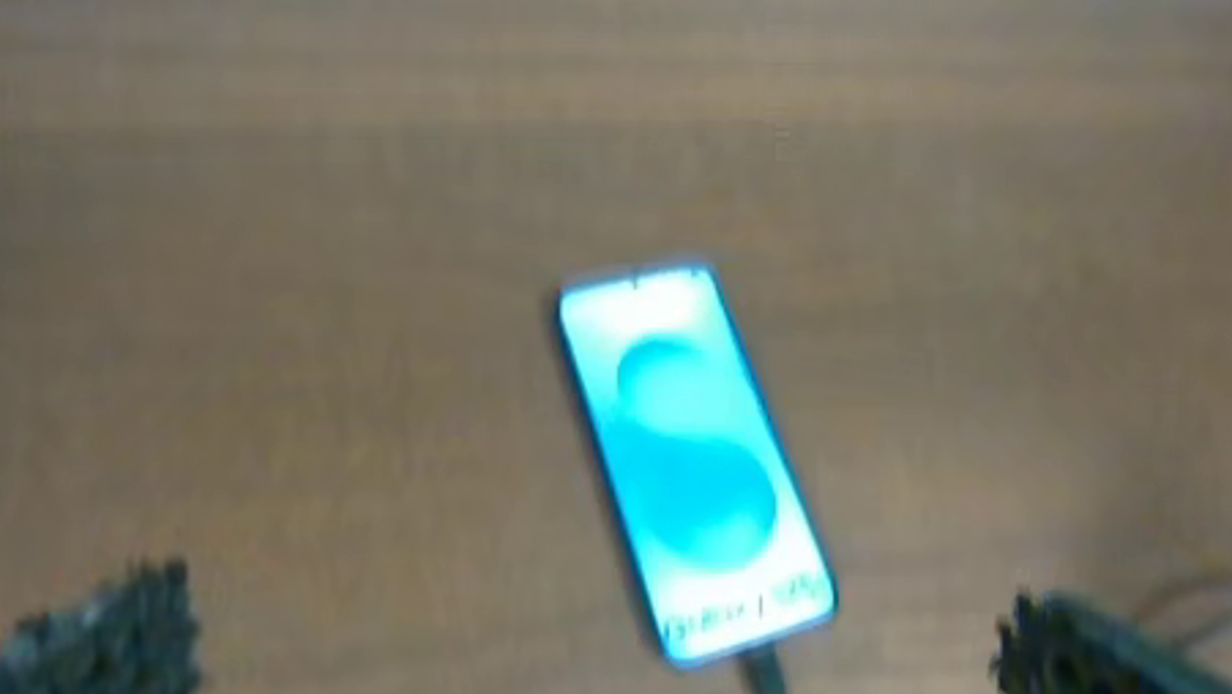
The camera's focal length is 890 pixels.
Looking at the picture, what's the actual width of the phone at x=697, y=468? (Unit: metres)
0.073 meters
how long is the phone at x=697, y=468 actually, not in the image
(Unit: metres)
0.161 meters
